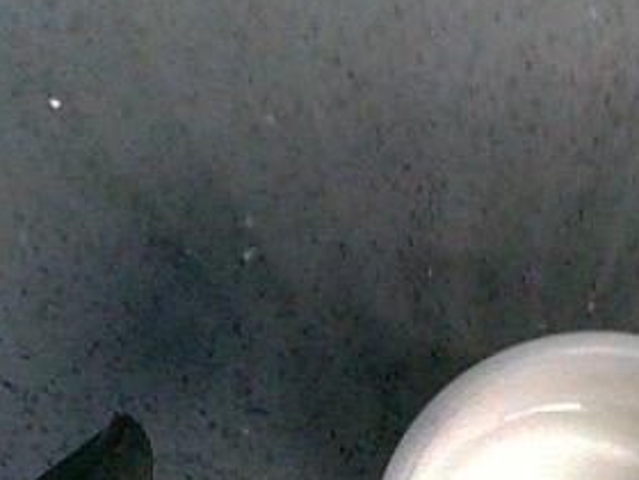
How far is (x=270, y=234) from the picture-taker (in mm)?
293

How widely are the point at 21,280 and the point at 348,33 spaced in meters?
0.135

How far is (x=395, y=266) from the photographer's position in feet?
0.924

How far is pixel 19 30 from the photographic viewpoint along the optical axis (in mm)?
341

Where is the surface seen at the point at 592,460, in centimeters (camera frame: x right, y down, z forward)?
(7.7, 6.2, 24.8)

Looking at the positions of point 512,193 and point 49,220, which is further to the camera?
point 49,220

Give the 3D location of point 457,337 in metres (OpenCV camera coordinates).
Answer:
(0.042, 0.029, 0.272)

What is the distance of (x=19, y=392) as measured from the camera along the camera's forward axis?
0.947 feet

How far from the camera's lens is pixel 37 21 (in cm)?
34.1

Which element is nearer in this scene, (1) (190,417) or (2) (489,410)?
(2) (489,410)

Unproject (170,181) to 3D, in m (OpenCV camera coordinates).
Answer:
(-0.048, -0.019, 0.306)

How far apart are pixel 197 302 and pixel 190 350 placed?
0.050 ft

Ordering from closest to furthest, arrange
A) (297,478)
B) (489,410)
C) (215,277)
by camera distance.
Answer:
(489,410), (297,478), (215,277)

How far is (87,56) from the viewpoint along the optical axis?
0.331 metres

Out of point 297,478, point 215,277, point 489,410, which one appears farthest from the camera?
point 215,277

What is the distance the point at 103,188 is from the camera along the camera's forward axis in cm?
30.9

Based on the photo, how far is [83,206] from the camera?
30.8cm

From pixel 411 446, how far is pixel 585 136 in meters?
0.144

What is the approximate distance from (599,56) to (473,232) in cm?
7.6

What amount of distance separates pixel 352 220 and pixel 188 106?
7.2cm

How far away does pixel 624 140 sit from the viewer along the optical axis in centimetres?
28.3

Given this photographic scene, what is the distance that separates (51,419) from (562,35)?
0.671 ft
